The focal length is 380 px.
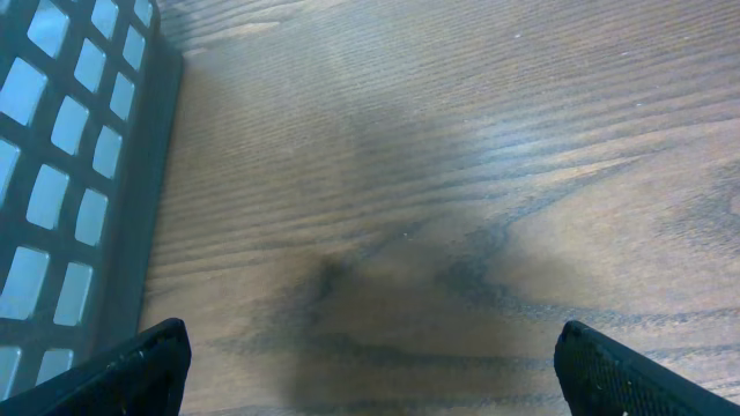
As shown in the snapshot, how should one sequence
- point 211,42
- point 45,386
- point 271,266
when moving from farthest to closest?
point 211,42 → point 271,266 → point 45,386

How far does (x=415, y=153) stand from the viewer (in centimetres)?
21.0

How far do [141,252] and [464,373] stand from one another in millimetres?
187

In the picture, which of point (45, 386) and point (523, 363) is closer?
point (45, 386)

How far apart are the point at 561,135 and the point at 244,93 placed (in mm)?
200

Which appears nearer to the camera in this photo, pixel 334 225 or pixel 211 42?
pixel 334 225

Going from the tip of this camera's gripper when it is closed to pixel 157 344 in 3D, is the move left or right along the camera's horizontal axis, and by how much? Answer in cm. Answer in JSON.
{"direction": "left", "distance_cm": 4.7}

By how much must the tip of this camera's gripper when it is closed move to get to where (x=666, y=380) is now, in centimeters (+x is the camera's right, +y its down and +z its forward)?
(5.1, -0.4, -3.2)

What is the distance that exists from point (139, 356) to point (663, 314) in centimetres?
18.8

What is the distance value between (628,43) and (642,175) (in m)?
0.082

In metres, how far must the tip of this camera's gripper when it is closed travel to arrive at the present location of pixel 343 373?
0.092

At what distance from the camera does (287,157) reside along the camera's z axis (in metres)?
0.227

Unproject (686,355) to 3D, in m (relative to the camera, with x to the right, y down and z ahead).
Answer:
(0.126, 0.059, 0.149)

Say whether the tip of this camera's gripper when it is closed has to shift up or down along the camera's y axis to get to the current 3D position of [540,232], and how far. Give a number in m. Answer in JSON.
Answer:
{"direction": "up", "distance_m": 0.022}

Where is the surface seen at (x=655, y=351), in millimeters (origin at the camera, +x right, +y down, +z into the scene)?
(116, 59, 152)

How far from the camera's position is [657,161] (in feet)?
0.590

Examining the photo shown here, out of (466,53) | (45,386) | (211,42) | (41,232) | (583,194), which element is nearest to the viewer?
(45,386)

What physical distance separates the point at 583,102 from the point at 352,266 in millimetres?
151

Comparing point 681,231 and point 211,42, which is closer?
point 681,231

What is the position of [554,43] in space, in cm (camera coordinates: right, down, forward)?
(10.6, -9.6, 21.7)

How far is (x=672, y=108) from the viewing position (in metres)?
0.188

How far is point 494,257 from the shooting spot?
18.0cm

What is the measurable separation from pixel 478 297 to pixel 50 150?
197 millimetres

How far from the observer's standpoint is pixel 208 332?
197mm

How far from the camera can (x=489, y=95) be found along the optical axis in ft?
0.700

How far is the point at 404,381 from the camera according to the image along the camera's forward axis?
168 mm

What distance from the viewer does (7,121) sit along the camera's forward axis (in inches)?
5.54
